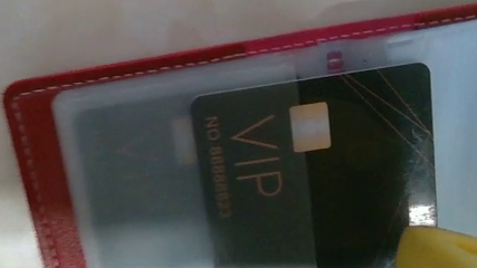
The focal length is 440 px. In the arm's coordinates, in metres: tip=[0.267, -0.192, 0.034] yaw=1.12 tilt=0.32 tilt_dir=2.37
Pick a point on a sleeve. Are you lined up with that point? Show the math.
Sleeve: at (130, 182)
Where the gripper would land: (177, 224)
Offset right in the image: about -0.012 m
Offset up in the image: about 0.010 m
Image right, in the arm's axes = (cos(yaw), sin(yaw)) = (cos(1.12), sin(1.12)) = (0.436, 0.900)
Image up, in the arm's axes = (-sin(yaw), cos(yaw)) = (-0.900, 0.436)
Move = offset right * image right + offset up * image up = -0.012 * (0.436, 0.900) + 0.010 * (-0.900, 0.436) = (-0.014, -0.006) m
New position = tip + move = (0.267, -0.192) + (-0.014, -0.006) = (0.253, -0.198) m
Length of the move = sqrt((-0.014)^2 + (-0.006)^2) = 0.015 m
Lined up (within 0.02 m)? 0.015 < 0.02, so yes
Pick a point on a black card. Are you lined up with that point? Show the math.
Black card: at (318, 171)
Where the gripper would land: (177, 224)
Offset right in the image: about 0.033 m
Offset up in the image: about 0.012 m
Image right, in the arm's axes = (cos(yaw), sin(yaw)) = (cos(1.12), sin(1.12)) = (0.436, 0.900)
Image up, in the arm's axes = (-sin(yaw), cos(yaw)) = (-0.900, 0.436)
Move = offset right * image right + offset up * image up = 0.033 * (0.436, 0.900) + 0.012 * (-0.900, 0.436) = (0.004, 0.035) m
New position = tip + move = (0.267, -0.192) + (0.004, 0.035) = (0.271, -0.157) m
Length of the move = sqrt(0.004^2 + 0.035^2) = 0.035 m
Lined up (within 0.02 m)? 0.035 >= 0.02, so no
